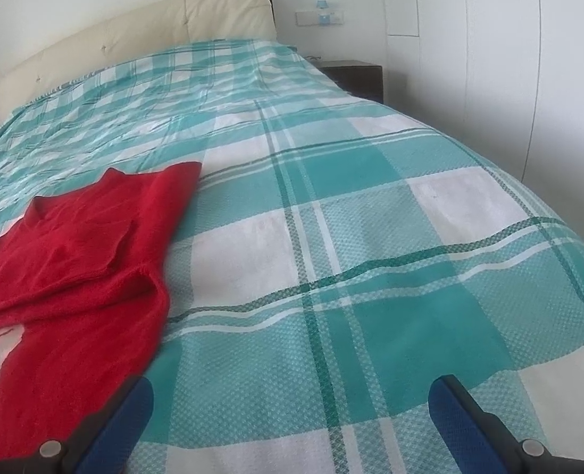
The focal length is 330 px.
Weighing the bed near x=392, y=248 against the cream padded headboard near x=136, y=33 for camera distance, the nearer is the bed.
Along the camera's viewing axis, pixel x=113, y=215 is 0.281 metres out.
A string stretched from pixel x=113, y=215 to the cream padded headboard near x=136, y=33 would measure 1.458 metres.
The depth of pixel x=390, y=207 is 0.227 metres.
